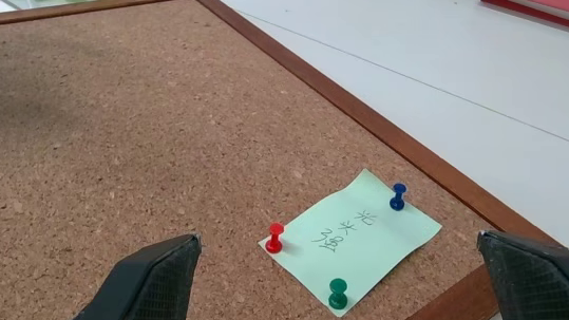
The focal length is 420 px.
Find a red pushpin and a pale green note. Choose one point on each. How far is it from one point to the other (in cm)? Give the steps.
Red pushpin: at (274, 237), depth: about 18.1 cm
Pale green note: at (351, 237), depth: about 19.1 cm
Gap across the image: about 3.4 cm
Depth gap = 19.1 - 18.1 = 1.0 cm
Distance = sqrt(gap across the image^2 + depth gap^2) = sqrt(3.4^2 + 1.0^2) = 3.5 cm
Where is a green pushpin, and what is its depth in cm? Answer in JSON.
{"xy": [338, 296], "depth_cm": 16.8}
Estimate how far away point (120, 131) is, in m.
0.235
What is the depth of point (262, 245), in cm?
18.6
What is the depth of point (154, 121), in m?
0.244
